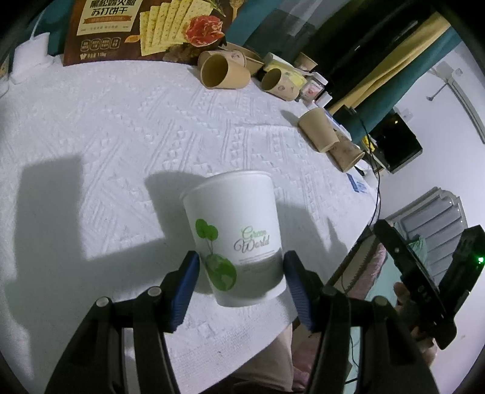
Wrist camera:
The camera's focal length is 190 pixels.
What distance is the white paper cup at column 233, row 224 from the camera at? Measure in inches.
3.9 inches
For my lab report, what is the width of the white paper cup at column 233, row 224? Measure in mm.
54 millimeters
